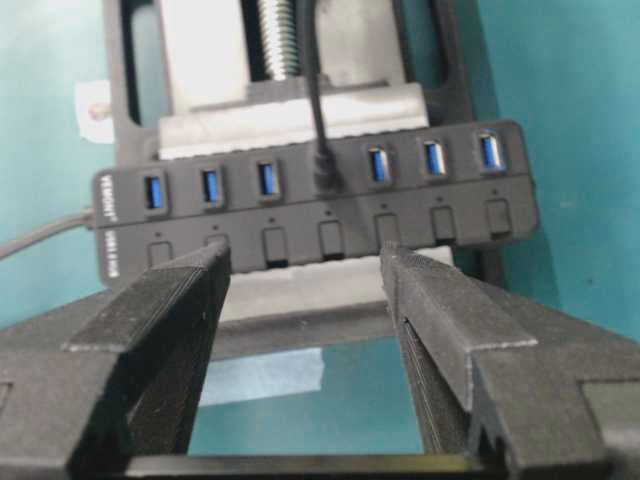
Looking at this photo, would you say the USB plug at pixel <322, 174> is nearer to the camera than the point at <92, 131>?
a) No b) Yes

b) Yes

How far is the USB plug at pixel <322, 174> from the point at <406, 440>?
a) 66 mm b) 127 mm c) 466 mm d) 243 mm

b) 127 mm

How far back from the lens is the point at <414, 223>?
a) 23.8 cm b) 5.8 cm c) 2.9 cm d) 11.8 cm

a) 23.8 cm

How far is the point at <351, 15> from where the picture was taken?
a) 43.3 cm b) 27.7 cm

b) 27.7 cm

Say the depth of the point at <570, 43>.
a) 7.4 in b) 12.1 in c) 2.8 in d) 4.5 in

b) 12.1 in

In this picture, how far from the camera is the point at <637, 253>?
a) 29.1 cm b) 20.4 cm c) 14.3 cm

a) 29.1 cm

